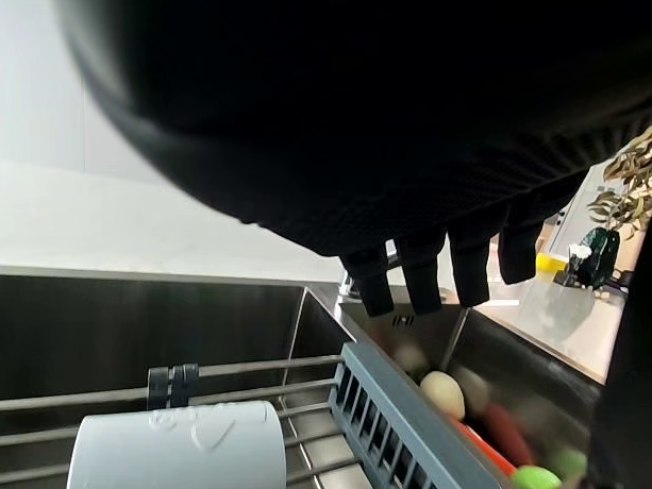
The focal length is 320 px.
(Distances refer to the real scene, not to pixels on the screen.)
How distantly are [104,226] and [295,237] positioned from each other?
43.3 cm

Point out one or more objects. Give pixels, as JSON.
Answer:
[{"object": "grey slotted divider", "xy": [404, 437]}]

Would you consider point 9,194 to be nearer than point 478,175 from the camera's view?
No

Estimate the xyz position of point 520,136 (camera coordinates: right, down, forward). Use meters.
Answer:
(0.035, -0.019, 0.057)

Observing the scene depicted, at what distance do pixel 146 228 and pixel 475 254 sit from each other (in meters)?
0.42

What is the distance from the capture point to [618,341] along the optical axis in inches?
2.10

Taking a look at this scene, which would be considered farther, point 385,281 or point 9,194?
point 9,194

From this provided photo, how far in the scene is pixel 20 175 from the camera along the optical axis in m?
0.38

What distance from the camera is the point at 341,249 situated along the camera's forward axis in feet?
0.31

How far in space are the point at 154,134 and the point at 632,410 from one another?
0.09 meters

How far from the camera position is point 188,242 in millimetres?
468

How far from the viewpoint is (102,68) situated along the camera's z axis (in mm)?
44

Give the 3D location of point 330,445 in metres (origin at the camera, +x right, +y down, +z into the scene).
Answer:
(0.003, 0.136, 0.213)

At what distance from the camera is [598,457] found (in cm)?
5.6

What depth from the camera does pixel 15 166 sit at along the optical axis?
0.38 meters

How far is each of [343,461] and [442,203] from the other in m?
0.17

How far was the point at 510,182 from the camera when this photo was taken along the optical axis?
0.07 meters

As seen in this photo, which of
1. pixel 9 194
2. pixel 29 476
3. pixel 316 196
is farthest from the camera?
pixel 9 194
